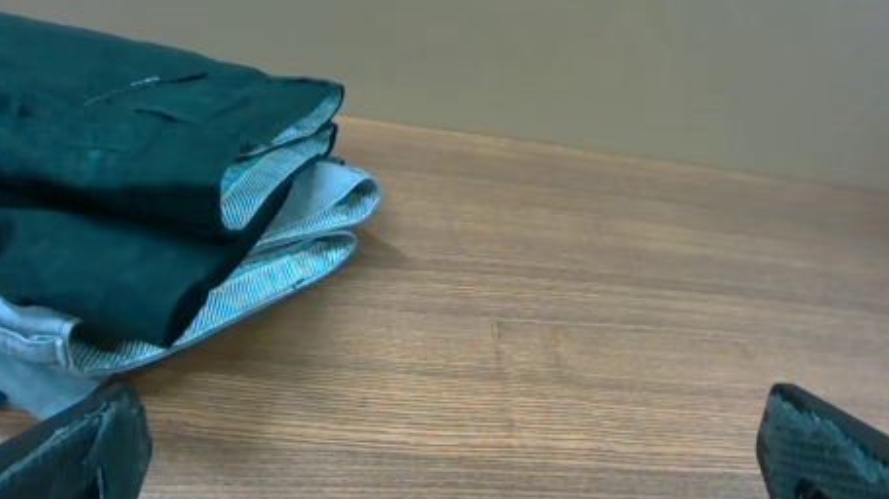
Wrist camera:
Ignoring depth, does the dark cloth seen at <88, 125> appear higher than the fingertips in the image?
Yes.
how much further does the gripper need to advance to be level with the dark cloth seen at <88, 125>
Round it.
Roughly 19cm.
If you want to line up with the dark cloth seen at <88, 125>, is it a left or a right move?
For the dark cloth seen at <88, 125>, it's left.
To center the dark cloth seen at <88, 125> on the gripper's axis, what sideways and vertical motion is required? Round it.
Move the gripper 16cm left and 2cm down.
